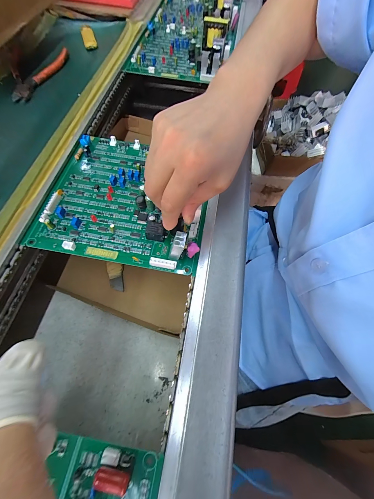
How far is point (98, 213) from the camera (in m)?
0.25
